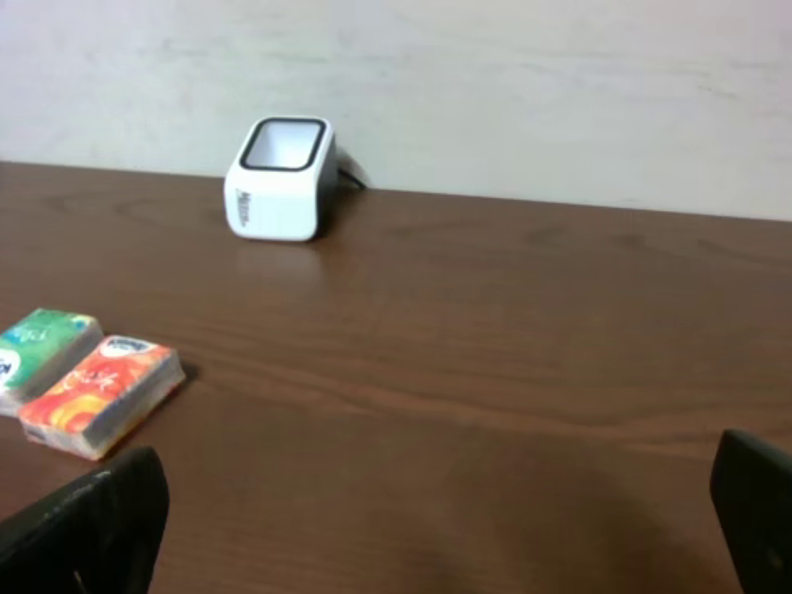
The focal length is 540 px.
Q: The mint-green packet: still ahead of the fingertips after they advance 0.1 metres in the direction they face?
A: Yep
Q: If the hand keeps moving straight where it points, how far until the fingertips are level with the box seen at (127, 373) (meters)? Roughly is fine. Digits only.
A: 0.19
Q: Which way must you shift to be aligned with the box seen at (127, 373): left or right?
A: left
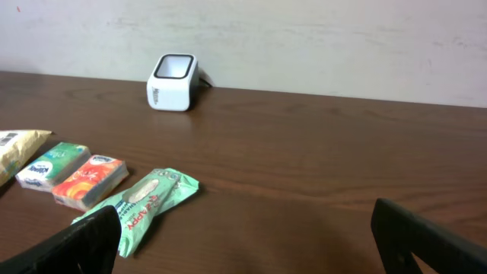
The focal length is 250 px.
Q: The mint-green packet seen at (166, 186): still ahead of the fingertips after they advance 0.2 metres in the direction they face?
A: Nope
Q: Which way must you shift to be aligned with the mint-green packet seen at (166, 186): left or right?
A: left
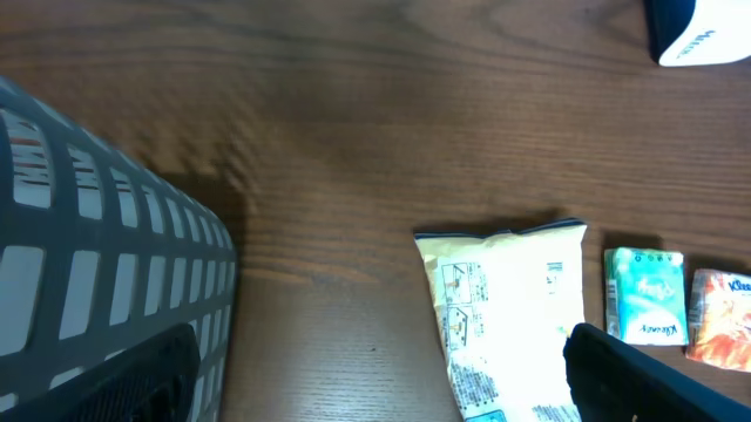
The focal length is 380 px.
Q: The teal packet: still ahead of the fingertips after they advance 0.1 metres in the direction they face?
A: Yep
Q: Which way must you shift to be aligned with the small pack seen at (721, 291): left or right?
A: right
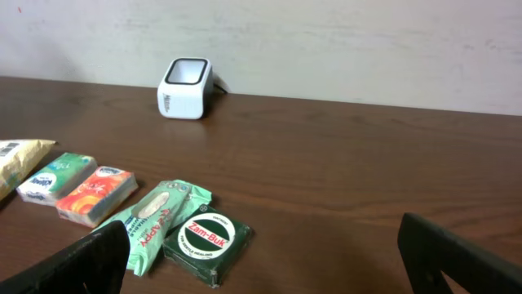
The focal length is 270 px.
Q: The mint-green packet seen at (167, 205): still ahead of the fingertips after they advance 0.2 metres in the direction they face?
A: Nope
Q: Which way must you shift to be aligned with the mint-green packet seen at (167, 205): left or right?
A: left
